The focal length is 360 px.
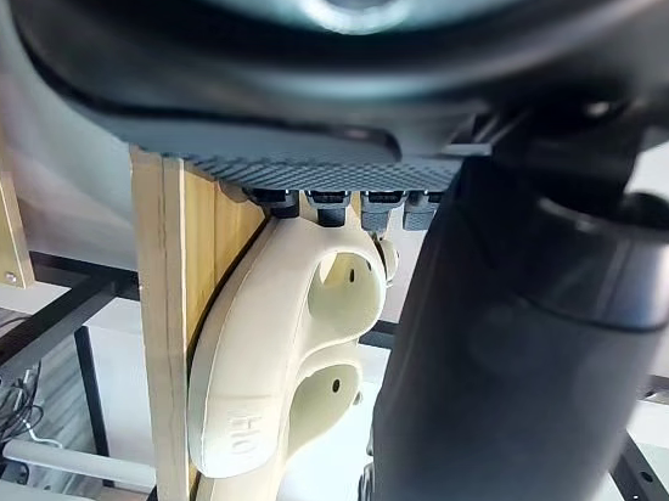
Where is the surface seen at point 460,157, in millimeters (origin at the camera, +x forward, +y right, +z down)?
(51, 18, -13)

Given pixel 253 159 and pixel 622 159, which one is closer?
pixel 622 159

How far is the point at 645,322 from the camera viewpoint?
1.54 inches

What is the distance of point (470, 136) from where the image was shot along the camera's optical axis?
48 mm

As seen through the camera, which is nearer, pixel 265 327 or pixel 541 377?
pixel 541 377

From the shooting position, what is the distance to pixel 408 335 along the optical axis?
60 mm

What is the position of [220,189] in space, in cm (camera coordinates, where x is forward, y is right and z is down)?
(10.9, -3.3, -1.8)

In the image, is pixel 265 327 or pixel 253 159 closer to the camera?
pixel 253 159

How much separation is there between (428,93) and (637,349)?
1.57 inches

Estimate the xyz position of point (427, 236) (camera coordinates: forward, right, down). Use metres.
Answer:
(0.060, 0.016, -0.002)

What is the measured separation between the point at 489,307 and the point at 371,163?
28 mm

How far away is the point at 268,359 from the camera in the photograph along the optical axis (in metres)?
0.13

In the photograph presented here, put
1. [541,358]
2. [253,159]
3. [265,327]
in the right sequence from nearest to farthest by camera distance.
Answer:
1. [541,358]
2. [253,159]
3. [265,327]

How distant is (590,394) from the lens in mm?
41

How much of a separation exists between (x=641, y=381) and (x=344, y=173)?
55 millimetres

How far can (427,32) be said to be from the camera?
3.9 centimetres

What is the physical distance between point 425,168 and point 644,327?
3.5 cm

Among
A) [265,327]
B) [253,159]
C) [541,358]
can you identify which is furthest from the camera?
[265,327]

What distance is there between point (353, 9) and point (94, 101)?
38mm

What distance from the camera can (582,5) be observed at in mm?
37

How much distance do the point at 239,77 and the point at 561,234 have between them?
4.3 cm

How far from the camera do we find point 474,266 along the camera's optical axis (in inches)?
1.87

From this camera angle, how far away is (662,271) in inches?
1.53
